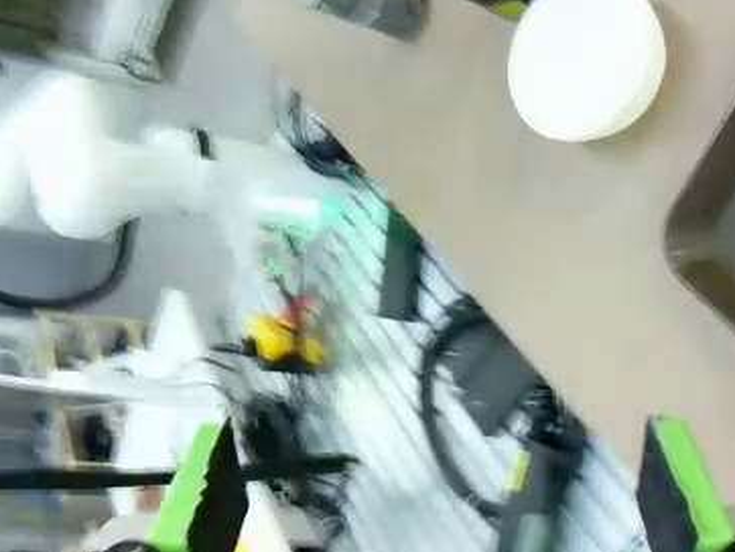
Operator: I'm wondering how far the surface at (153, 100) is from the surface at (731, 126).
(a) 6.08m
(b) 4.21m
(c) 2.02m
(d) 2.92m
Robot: (b)
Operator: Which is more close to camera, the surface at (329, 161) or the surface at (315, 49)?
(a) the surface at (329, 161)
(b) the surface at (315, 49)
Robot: (b)
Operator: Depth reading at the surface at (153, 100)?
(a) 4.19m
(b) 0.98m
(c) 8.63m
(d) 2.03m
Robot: (a)
